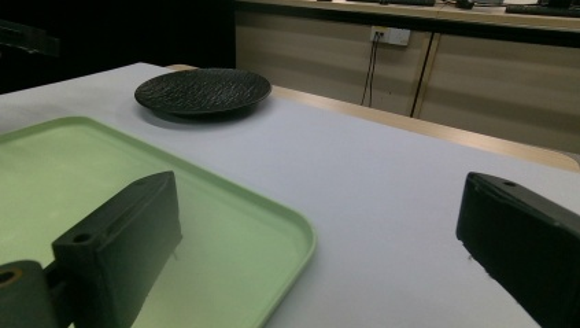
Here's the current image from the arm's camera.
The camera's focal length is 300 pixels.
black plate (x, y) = column 200, row 91
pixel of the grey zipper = Not in view
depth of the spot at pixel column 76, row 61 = 781 mm
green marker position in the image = Green marker not visible
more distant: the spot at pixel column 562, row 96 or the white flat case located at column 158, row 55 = Not found
